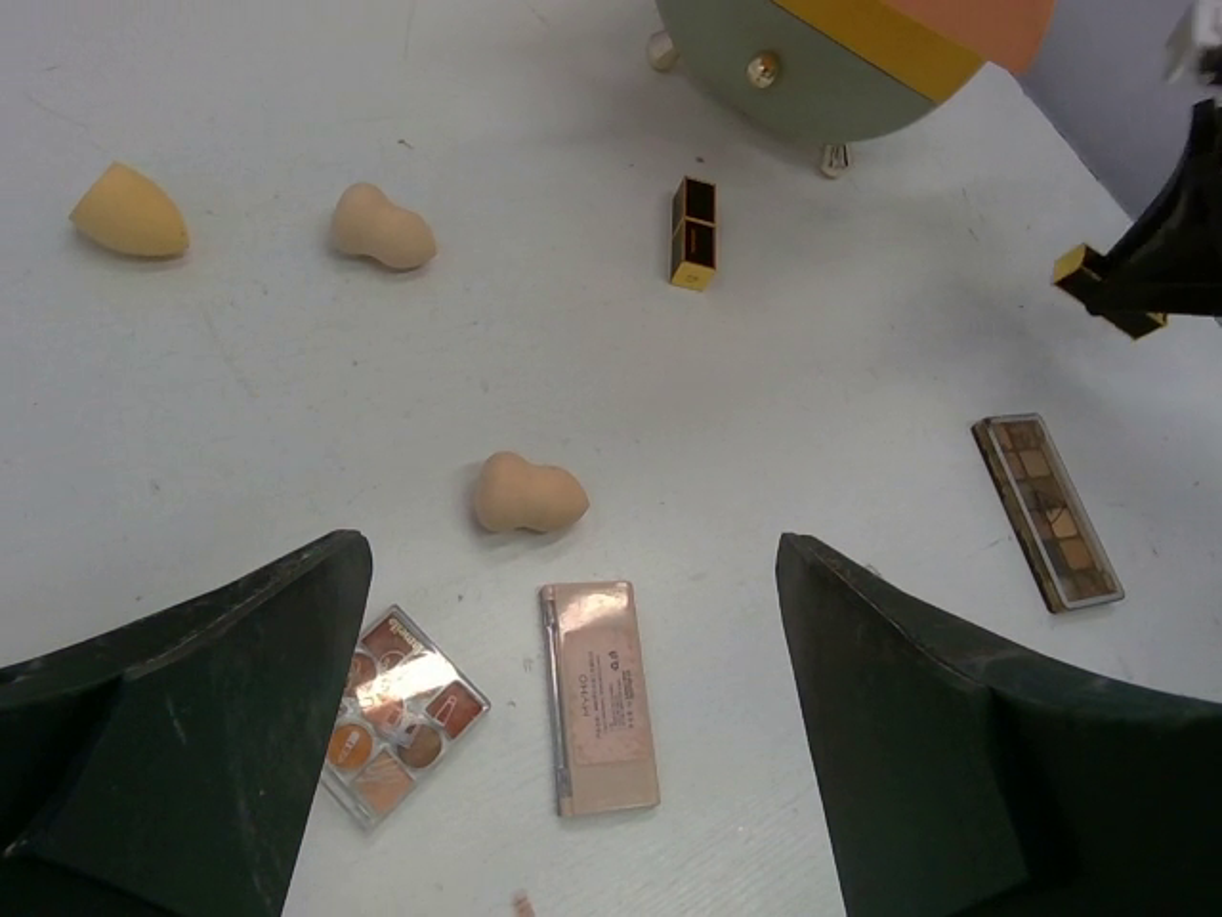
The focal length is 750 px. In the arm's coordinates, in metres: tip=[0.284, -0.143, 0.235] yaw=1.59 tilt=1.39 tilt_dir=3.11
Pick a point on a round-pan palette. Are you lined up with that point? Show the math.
Round-pan palette: pixel (400, 711)
Going straight down, the gripper lands at: (453, 726)
Offset right in the image ~ -0.023 m
Offset up in the image ~ 0.004 m
Image right, in the arm's axes = (cos(yaw), sin(yaw)) = (cos(1.59), sin(1.59)) = (-0.019, 1.000)
Image up, in the arm's axes = (-sin(yaw), cos(yaw)) = (-1.000, -0.019)
Move = offset right * image right + offset up * image up = -0.023 * (-0.019, 1.000) + 0.004 * (-1.000, -0.019) = (-0.004, -0.023) m
Target = tip + move = (0.284, -0.143) + (-0.004, -0.023) = (0.280, -0.166) m
Length of the move = sqrt((-0.004)**2 + (-0.023)**2) = 0.023 m
Lined up (within 0.02 m)? 0.023 >= 0.02, so no
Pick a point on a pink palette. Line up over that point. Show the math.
Pink palette: pixel (602, 694)
Going straight down, the gripper lands at: (453, 726)
Offset right in the image ~ 0.067 m
Offset up in the image ~ 0.017 m
Image right, in the arm's axes = (cos(yaw), sin(yaw)) = (cos(1.59), sin(1.59)) = (-0.019, 1.000)
Image up, in the arm's axes = (-sin(yaw), cos(yaw)) = (-1.000, -0.019)
Move = offset right * image right + offset up * image up = 0.067 * (-0.019, 1.000) + 0.017 * (-1.000, -0.019) = (-0.018, 0.067) m
Target = tip + move = (0.284, -0.143) + (-0.018, 0.067) = (0.266, -0.076) m
Length of the move = sqrt((-0.018)**2 + 0.067**2) = 0.069 m
Lined up to begin with (within 0.02 m)? 0.069 >= 0.02, so no
